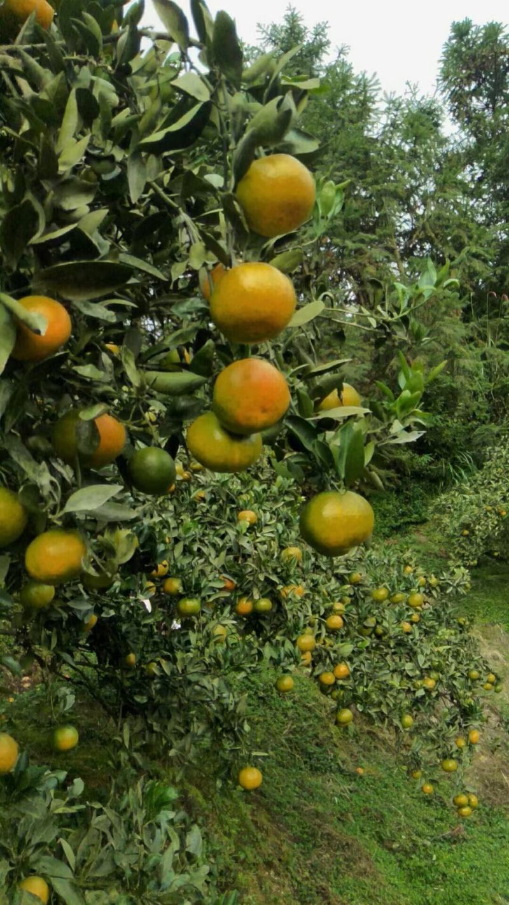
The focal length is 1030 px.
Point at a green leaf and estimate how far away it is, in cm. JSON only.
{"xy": [83, 279], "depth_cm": 83.6}
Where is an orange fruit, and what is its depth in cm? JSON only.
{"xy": [252, 302], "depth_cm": 81.1}
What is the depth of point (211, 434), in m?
0.929
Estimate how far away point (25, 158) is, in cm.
88.5
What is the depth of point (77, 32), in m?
0.950
